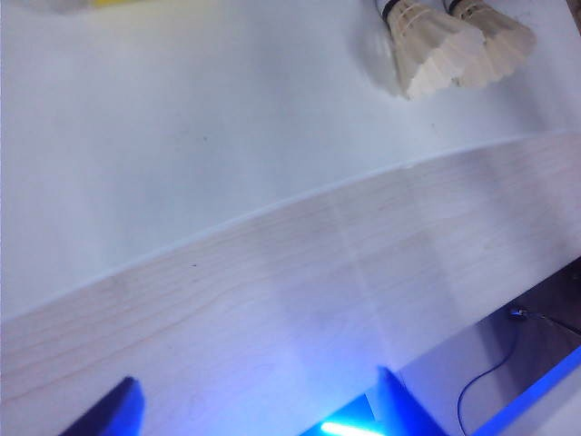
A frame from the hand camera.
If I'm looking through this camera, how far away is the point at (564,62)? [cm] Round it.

43 cm

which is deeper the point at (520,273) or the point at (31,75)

The point at (520,273)

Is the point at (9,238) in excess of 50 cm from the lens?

No

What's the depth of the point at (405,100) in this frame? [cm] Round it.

32 cm

